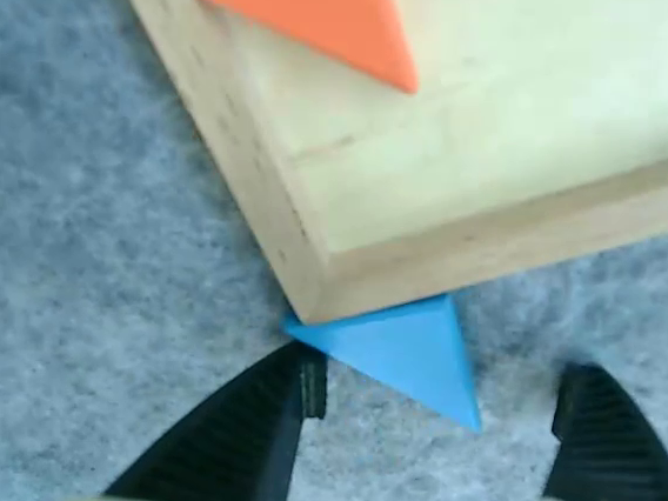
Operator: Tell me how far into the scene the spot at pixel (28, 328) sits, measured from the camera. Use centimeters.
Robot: 12.2 centimeters
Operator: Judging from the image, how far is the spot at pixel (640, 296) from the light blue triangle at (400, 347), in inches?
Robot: 1.8 inches
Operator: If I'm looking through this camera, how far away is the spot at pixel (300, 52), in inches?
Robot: 3.2 inches
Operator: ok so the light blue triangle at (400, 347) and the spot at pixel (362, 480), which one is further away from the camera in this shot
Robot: the spot at pixel (362, 480)
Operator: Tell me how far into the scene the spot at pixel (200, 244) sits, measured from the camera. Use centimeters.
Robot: 10.5 centimeters
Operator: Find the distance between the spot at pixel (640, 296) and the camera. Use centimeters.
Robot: 9.6 centimeters
